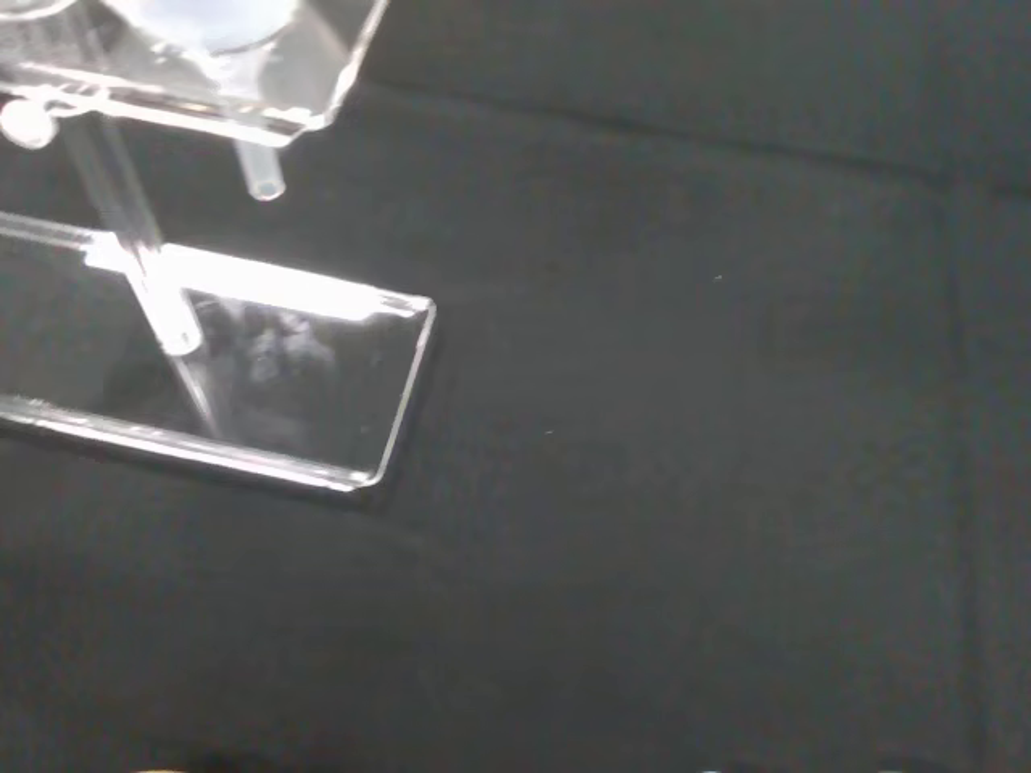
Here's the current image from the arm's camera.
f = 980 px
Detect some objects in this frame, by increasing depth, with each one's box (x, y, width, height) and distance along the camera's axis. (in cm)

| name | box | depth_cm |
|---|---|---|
| clear plastic tube | [235, 140, 50, 61] | 31.0 |
| clear plastic tube | [63, 116, 140, 240] | 32.8 |
| clear acrylic rack | [0, 0, 435, 491] | 42.3 |

